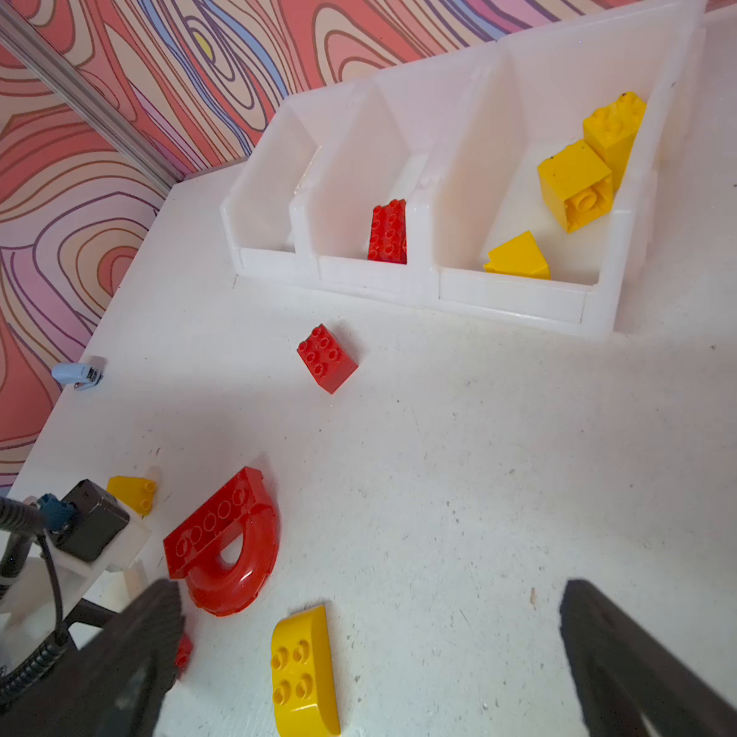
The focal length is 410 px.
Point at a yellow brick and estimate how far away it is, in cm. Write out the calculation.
Pixel: (575, 175)
Edge pixels: (558, 154), (596, 217)
Apparent span = √((596 - 558)² + (217 - 154)²) = 74 px
Actual span ≈ 4.8 cm
Depth = focal length × actual span / apparent span = 410 × 4.8 / 74 = 26.6 cm
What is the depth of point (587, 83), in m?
0.283
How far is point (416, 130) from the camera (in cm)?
39.1
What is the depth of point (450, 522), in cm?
25.7
